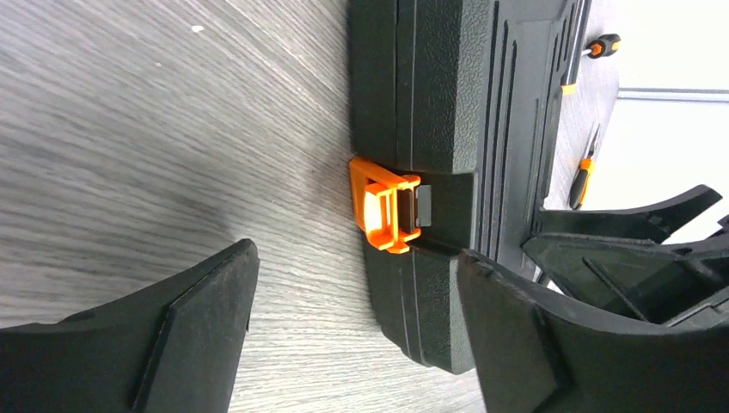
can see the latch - True
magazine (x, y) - Can't see any magazine
